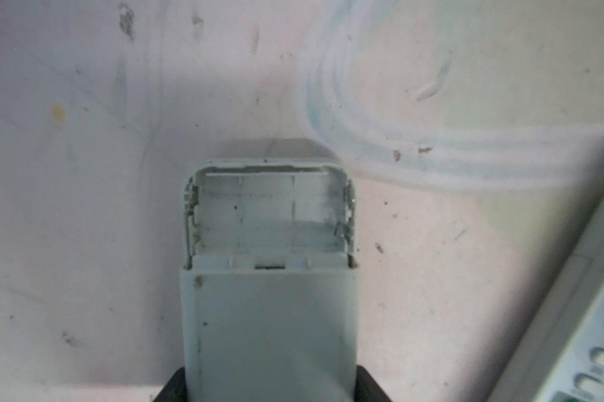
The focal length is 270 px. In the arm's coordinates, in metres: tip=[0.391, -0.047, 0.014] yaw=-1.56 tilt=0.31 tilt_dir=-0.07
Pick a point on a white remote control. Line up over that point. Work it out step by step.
White remote control: at (577, 387)
Spot straight below the gripper: (265, 365)
Error right in the image ≈ 0.100 m
Error up in the image ≈ 0.003 m
Image right, in the arm's axes = (cos(yaw), sin(yaw)) = (cos(-1.56), sin(-1.56)) = (0.011, -1.000)
Image up, in the arm's axes = (-sin(yaw), cos(yaw)) = (1.000, 0.011)
Move = error right × image right + error up × image up = 0.100 × (0.011, -1.000) + 0.003 × (1.000, 0.011) = (0.004, -0.100) m
Goal = tip + move = (0.391, -0.047) + (0.004, -0.100) = (0.395, -0.147) m
Distance to move = √(0.004² + (-0.100)²) = 0.100 m
Lined up before the move (within 0.02 m)? 0.100 ≥ 0.02, so no
